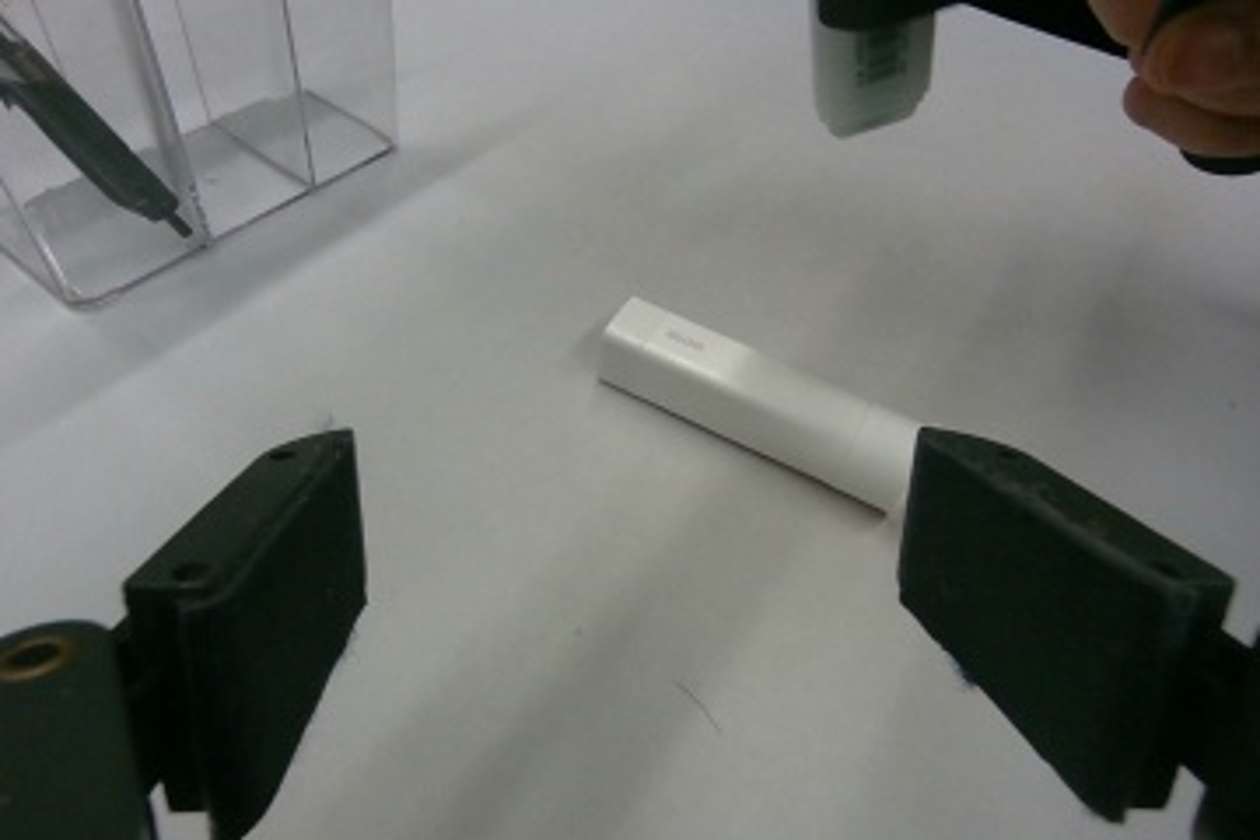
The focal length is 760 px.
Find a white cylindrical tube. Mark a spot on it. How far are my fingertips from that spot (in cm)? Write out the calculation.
Where the fingertips would meet: pixel (638, 471), depth ~ 11.4 cm
White cylindrical tube: pixel (813, 428), depth ~ 19.1 cm
Ahead = object depth - fingertip depth = 19.1 - 11.4 = 7.7 cm
Right of the fingertips ~ 5.1 cm
Down from the fingertips ~ -0.5 cm
Distance = sqrt(ahead**2 + right**2 + down**2) = sqrt(7.7**2 + 5.1**2 + (-0.5)**2) = 9.2 cm
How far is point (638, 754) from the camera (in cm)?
15.6
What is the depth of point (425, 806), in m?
0.145
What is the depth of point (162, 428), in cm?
19.3
